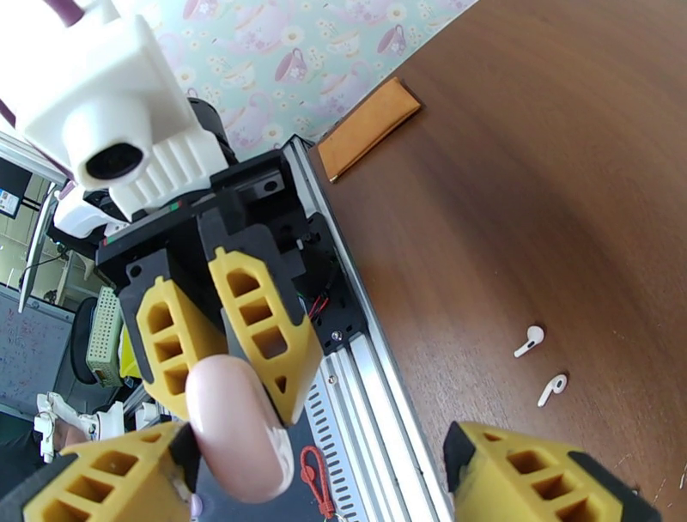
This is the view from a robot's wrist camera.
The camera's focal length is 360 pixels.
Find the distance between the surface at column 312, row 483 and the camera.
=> Depth: 35.0 cm.
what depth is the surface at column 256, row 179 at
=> Estimated at 14.9 cm.
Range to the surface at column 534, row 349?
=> That's 26.2 cm.
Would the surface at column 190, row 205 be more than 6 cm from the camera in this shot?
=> yep
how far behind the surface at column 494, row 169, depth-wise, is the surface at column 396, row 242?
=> Close to 6.0 cm.
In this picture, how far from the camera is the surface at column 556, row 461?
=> The surface at column 556, row 461 sits about 5.8 cm away.
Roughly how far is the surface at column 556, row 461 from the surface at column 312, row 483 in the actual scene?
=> Somewhere around 36.2 cm.
